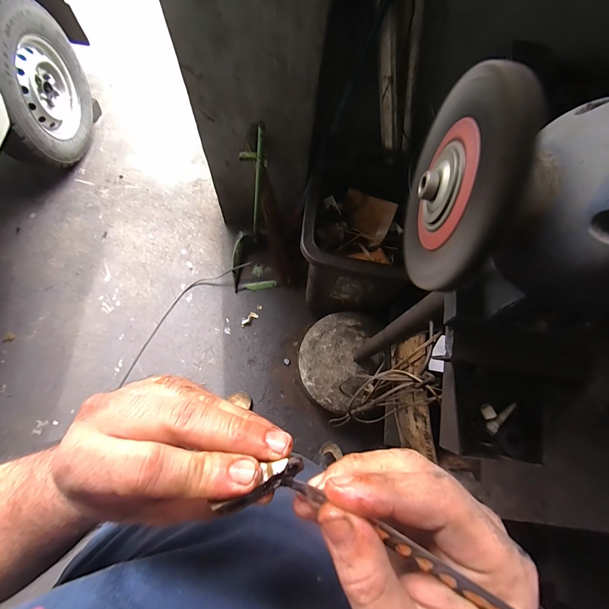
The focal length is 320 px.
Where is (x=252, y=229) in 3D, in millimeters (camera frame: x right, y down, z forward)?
(-236, -335, 1445)

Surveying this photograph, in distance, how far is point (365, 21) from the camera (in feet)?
2.597

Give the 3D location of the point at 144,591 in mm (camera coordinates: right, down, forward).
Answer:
(-101, 180, 201)

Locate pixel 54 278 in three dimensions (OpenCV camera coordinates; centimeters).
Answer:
(-124.1, -12.6, 159.3)

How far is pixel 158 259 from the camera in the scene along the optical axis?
5.183 feet

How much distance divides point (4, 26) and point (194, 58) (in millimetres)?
1085

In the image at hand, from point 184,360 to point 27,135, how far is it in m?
1.194

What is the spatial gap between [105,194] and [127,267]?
1.761 feet

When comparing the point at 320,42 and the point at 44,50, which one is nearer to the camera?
the point at 320,42

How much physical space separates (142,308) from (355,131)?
117.8cm

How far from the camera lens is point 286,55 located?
31.23 inches

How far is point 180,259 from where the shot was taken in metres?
1.580

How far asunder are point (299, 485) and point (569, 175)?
23.9 centimetres

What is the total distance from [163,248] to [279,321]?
714mm

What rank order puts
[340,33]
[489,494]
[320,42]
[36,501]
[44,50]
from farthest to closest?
[44,50], [340,33], [320,42], [489,494], [36,501]

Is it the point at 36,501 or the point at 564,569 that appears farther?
the point at 564,569

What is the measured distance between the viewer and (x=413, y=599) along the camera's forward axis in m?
0.130

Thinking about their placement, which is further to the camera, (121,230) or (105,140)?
(105,140)

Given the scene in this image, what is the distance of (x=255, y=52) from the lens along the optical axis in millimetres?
813

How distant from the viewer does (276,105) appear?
3.047ft

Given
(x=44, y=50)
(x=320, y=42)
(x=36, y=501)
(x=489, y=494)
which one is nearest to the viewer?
(x=36, y=501)

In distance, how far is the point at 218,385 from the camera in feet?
4.496

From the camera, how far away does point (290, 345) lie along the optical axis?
1412 mm
